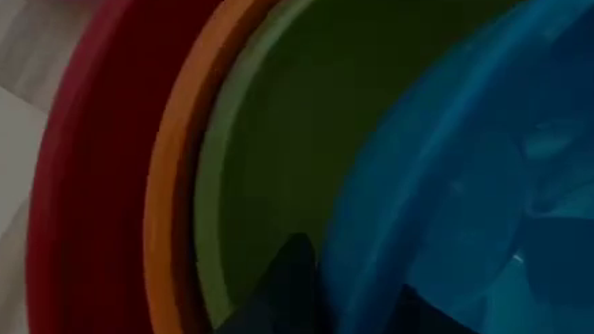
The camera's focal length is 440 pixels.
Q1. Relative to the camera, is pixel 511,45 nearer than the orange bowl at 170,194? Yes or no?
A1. Yes.

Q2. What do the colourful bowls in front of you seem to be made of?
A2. Smooth plastic, it seems

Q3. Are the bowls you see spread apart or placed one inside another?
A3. They are nested one inside another.

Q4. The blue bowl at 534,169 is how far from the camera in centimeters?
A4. About 12 centimetres.

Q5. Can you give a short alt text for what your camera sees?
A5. Close-up of colourful bowls in dim light

